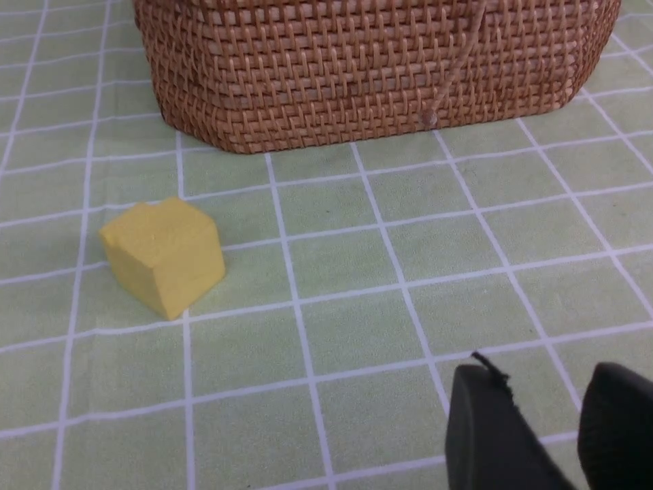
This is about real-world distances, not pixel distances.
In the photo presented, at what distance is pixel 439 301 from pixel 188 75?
0.172 meters

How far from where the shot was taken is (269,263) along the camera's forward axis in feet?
0.923

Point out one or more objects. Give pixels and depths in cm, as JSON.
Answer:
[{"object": "basket", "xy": [372, 68], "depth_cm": 31.4}]

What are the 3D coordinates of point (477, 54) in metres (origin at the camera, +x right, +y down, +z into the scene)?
(0.077, -0.097, 0.320)

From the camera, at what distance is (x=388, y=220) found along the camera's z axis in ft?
0.983

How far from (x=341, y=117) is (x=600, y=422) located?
243 millimetres

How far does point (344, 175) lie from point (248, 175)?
0.051 m

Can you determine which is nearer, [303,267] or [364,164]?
[303,267]

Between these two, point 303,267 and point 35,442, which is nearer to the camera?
point 35,442

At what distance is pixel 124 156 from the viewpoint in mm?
338

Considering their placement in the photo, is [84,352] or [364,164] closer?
[84,352]

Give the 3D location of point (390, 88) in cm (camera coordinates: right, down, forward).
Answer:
(3.3, -8.2, 32.2)

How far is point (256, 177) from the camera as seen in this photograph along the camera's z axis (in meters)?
0.324

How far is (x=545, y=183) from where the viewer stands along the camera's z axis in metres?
0.316

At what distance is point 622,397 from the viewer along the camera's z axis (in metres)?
0.105

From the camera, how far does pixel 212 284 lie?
0.887ft

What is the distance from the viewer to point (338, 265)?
0.921ft

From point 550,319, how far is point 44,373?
0.207 m
